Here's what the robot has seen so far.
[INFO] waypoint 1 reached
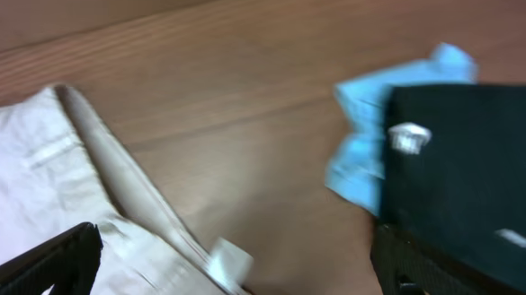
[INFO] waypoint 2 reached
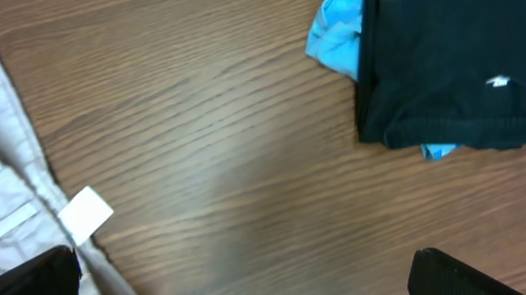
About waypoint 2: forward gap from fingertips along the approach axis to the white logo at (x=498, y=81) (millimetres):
192
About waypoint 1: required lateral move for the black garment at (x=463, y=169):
right
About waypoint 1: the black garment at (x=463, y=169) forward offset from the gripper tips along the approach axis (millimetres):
145
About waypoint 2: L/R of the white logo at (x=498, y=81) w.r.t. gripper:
right
